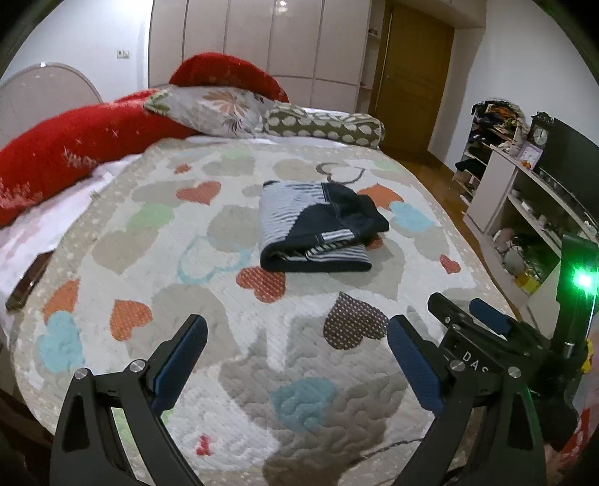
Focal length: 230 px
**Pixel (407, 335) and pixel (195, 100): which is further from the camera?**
pixel (195, 100)

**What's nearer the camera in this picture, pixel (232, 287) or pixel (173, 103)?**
pixel (232, 287)

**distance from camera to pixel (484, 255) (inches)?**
46.7

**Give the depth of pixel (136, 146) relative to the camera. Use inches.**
21.7

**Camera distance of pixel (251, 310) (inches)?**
9.4

